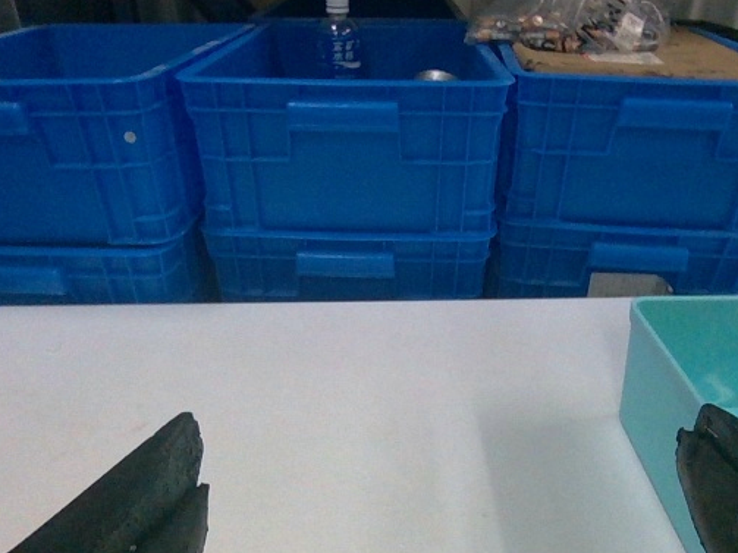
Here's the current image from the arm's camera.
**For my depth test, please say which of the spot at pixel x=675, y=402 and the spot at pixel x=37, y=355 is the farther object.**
The spot at pixel x=37, y=355

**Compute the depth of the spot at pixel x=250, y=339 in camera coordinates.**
About 21.8 inches

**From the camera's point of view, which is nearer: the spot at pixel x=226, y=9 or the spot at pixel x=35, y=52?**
The spot at pixel x=35, y=52

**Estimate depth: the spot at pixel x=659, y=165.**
About 23.8 inches

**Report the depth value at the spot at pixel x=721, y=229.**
About 24.9 inches

